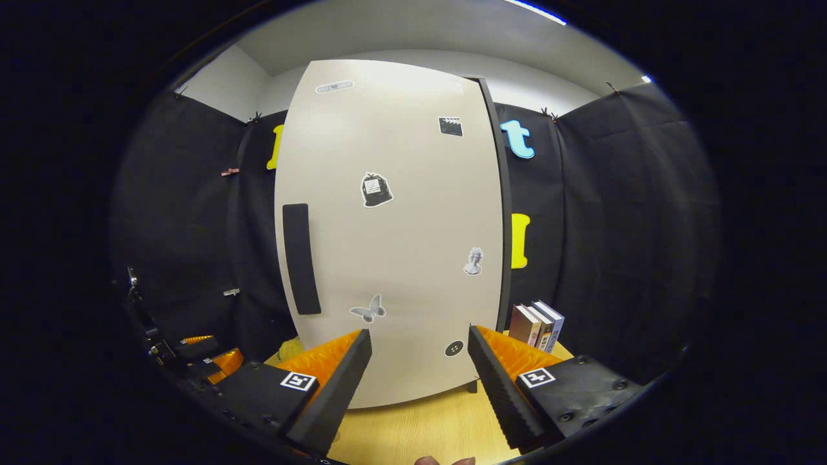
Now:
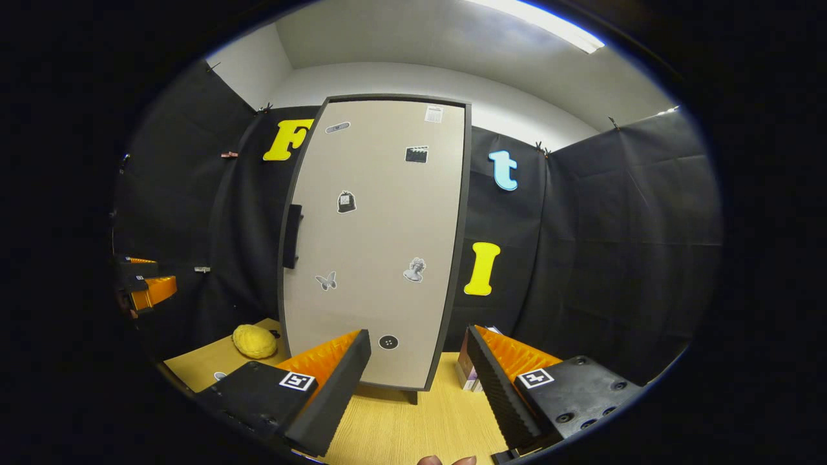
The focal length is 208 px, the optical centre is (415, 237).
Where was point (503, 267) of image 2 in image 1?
[535, 236]
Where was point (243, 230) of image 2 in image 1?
[264, 242]
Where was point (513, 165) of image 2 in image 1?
[526, 133]
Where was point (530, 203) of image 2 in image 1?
[549, 169]
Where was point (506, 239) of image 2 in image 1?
[533, 207]
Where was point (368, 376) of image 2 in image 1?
[432, 371]
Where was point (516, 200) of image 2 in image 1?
[536, 167]
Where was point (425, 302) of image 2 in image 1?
[484, 288]
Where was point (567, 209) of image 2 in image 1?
[587, 172]
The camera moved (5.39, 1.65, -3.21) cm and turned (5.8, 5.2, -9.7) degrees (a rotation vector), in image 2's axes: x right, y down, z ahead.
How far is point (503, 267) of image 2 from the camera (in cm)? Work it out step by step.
In image 1: (535, 236)
Lens distortion: too large to triangulate
Depth ≈ 106.2 cm
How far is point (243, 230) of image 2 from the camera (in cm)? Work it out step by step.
In image 1: (264, 242)
Lens distortion: too large to triangulate
Depth ≈ 69.1 cm
